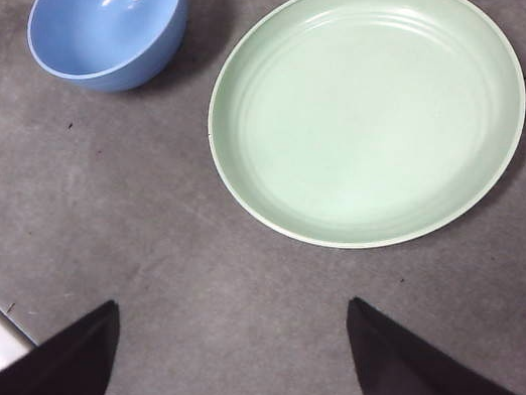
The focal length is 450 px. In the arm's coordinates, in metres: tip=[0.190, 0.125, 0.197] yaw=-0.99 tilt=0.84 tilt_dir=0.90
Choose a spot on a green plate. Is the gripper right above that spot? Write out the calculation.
Green plate: pixel (367, 108)
Spot straight below the gripper: (327, 366)
Offset right in the image ≈ 0.042 m
Offset up in the image ≈ 0.172 m
Image right, in the arm's axes = (cos(yaw), sin(yaw)) = (cos(-0.99), sin(-0.99)) = (0.549, -0.836)
Image up, in the arm's axes = (-sin(yaw), cos(yaw)) = (0.836, 0.549)
Move = offset right × image right + offset up × image up = 0.042 × (0.549, -0.836) + 0.172 × (0.836, 0.549) = (0.167, 0.059) m
Goal = tip + move = (0.190, 0.125) + (0.167, 0.059) = (0.357, 0.184) m
Distance to move = √(0.167² + 0.059²) = 0.177 m
Lined up (within 0.02 m)? 0.177 ≥ 0.02, so no
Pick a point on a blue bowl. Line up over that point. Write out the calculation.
Blue bowl: pixel (107, 24)
Spot straight below the gripper: (327, 366)
Offset right in the image ≈ -0.173 m
Offset up in the image ≈ 0.294 m
Image right, in the arm's axes = (cos(yaw), sin(yaw)) = (cos(-0.99), sin(-0.99)) = (0.549, -0.836)
Image up, in the arm's axes = (-sin(yaw), cos(yaw)) = (0.836, 0.549)
Move = offset right × image right + offset up × image up = -0.173 × (0.549, -0.836) + 0.294 × (0.836, 0.549) = (0.151, 0.306) m
Goal = tip + move = (0.190, 0.125) + (0.151, 0.306) = (0.341, 0.431) m
Distance to move = √(0.151² + 0.306²) = 0.341 m
Lined up before the move (within 0.02 m)? 0.341 ≥ 0.02, so no
